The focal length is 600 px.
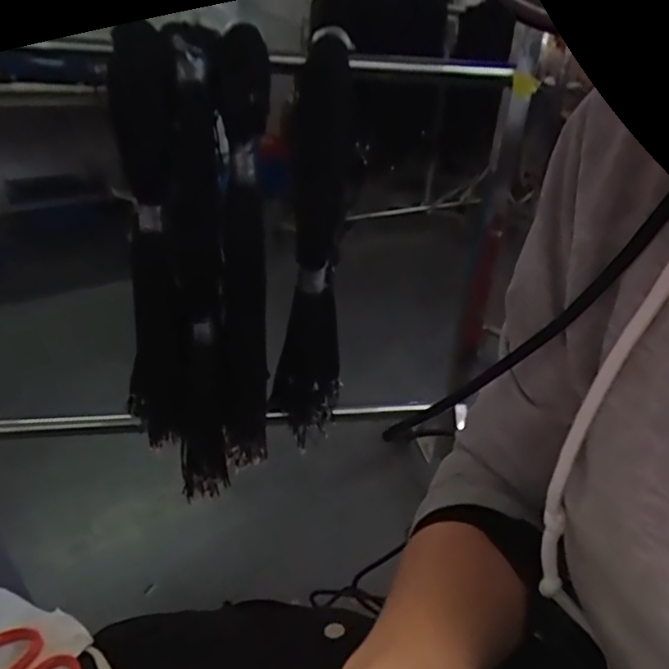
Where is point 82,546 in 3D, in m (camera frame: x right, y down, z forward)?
(-0.578, 0.486, 1.382)

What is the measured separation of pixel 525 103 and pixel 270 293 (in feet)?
1.98

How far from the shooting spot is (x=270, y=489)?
1.47m

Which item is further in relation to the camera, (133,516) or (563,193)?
(133,516)

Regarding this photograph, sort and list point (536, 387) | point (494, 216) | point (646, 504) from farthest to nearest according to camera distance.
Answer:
point (494, 216)
point (536, 387)
point (646, 504)

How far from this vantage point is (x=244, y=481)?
142.9 centimetres

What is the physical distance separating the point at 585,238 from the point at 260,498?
1.32m

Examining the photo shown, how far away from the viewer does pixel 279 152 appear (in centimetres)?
107.2

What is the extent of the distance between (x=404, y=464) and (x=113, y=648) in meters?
1.24

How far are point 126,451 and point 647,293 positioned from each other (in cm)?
140.0

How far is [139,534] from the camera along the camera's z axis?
4.706 ft

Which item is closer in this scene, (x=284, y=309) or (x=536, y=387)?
(x=536, y=387)

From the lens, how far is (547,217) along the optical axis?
263mm

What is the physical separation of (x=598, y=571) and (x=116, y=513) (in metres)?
1.39

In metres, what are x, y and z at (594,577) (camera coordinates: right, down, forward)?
(0.102, 0.095, 0.236)

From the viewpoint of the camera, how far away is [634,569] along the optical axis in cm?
20.5

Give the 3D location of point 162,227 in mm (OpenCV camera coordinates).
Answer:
(-312, -194, 1095)

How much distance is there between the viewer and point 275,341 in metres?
1.21

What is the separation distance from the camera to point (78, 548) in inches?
54.24

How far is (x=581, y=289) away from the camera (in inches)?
9.57

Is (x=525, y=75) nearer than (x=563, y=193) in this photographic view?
No

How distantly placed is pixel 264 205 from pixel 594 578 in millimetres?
961

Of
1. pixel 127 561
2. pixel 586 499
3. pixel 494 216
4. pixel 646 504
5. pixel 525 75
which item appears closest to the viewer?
pixel 646 504
